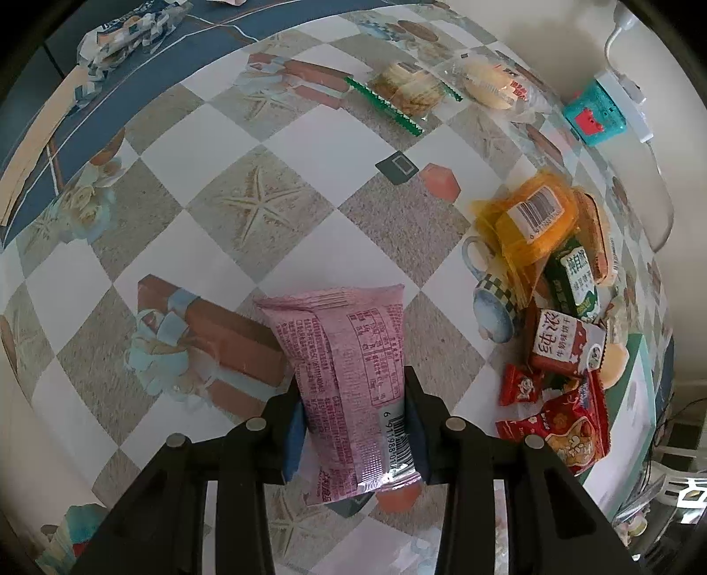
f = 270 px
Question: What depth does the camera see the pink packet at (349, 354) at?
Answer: It's roughly 0.098 m from the lens.

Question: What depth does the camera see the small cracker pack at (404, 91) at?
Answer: It's roughly 0.141 m from the lens.

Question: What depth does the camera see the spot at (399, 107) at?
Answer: It's roughly 0.152 m from the lens.

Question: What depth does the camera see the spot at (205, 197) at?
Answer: It's roughly 0.131 m from the lens.

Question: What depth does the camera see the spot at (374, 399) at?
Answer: It's roughly 0.097 m from the lens.

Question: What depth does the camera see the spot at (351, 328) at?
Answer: It's roughly 0.101 m from the lens.

